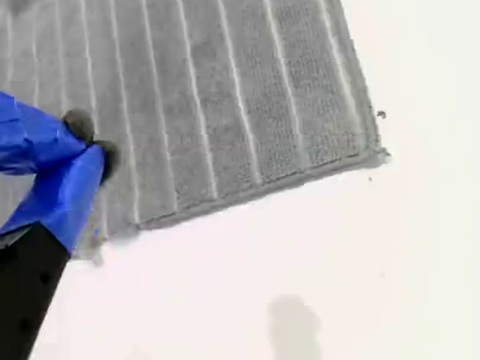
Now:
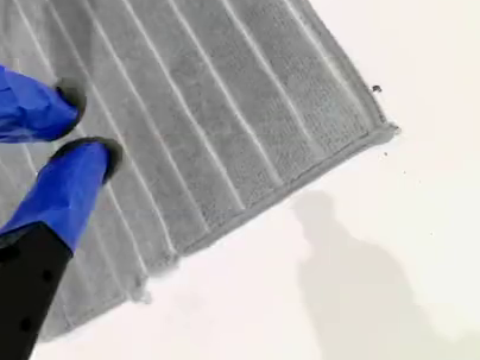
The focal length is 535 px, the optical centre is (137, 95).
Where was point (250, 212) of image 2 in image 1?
[221, 201]
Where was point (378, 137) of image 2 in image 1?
[367, 159]
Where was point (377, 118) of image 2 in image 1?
[372, 140]
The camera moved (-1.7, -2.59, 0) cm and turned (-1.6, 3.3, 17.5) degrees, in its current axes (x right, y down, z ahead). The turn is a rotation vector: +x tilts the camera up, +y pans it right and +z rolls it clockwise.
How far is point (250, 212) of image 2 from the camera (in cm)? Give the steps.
In image 1: (221, 201)
Lens distortion: small
Corrected for the turn = (221, 201) rotated by (1.6, -3.3, -17.5) degrees = (215, 160)
Parallax in y = 160 - 212 = -52 px
Pixels from centre = 160 - 95 = 65 px
Depth = (focal length * move down - pixels from centre * move ahead) / parallax = (535 * (-2.59) - 65 * 0) / (-52) = (-1385.65 - 0) / (-52) = -1385.65 / (-52) = 26.6 cm
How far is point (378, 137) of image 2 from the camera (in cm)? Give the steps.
In image 1: (367, 159)
Lens distortion: small
Corrected for the turn = (367, 159) rotated by (1.6, -3.3, -17.5) degrees = (338, 77)
Parallax in y = 77 - 137 = -60 px
Pixels from centre = 77 - 95 = -18 px
Depth = (focal length * move down - pixels from centre * move ahead) / parallax = (535 * (-2.59) - (-18) * 0) / (-60) = (-1385.65 - 0) / (-60) = -1385.65 / (-60) = 23.1 cm
